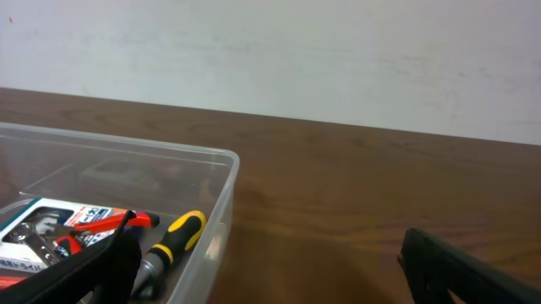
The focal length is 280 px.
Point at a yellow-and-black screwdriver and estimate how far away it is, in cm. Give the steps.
Pixel: (184, 230)
Edges: (157, 243), (174, 260)
Size in pixels = √((174 − 157)² + (260 − 243)²) = 24 px
Real size ≈ 2.3 cm
Depth = focal length × real size ÷ size in pixels = 280 × 2.3 ÷ 24 = 26.8 cm
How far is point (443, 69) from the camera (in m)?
0.521
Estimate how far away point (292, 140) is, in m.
0.526
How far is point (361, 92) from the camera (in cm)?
56.7
